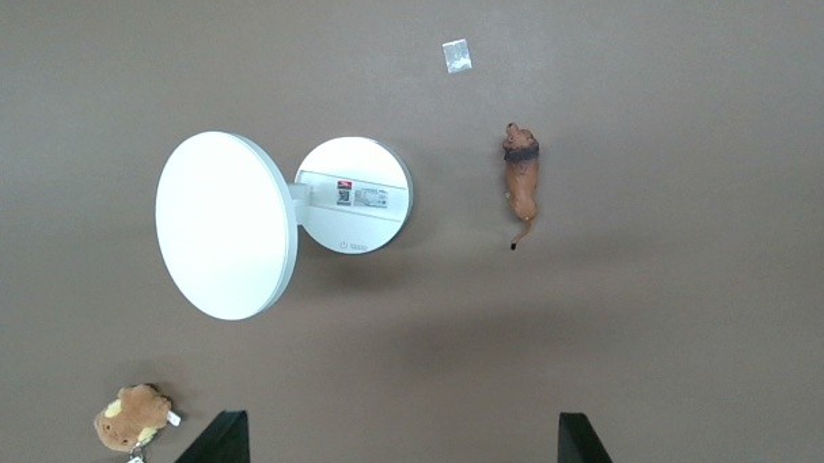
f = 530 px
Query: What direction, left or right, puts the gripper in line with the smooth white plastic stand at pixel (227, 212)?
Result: Left for the smooth white plastic stand at pixel (227, 212).
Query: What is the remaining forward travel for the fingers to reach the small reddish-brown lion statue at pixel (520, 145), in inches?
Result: 12.4 inches from the fingertips.
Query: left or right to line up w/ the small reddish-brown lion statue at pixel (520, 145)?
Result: Pretty sure it's right.
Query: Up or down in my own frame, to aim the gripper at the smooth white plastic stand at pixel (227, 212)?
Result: For pointing at the smooth white plastic stand at pixel (227, 212), the required vertical shift in the end effector's frame is up.
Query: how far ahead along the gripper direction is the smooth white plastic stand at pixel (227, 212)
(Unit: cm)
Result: Roughly 16.0 centimeters ahead of the tips.
